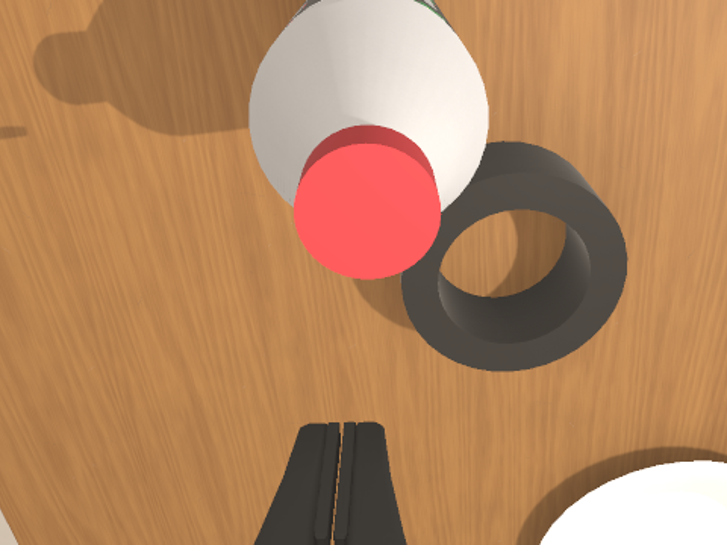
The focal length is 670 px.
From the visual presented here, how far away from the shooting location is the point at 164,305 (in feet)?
1.293

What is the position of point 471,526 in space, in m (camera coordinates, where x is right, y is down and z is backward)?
(0.078, 0.183, -0.479)

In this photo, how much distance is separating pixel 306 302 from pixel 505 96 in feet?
0.524

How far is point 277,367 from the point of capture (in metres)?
0.414

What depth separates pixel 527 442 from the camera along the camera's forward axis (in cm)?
44.2

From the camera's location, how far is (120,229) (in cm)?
37.2

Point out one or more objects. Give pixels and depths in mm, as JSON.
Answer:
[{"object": "bottle", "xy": [367, 168], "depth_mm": 132}]

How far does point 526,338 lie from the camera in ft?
1.141

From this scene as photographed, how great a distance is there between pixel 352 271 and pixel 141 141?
24.3 centimetres

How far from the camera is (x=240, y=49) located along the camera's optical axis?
325mm

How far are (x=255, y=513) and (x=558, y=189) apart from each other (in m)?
0.315

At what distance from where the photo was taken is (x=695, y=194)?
0.356m

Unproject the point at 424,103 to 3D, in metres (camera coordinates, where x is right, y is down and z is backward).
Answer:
(0.015, -0.041, -0.160)

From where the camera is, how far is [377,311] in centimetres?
39.4

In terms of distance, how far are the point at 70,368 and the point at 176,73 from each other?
0.197 metres
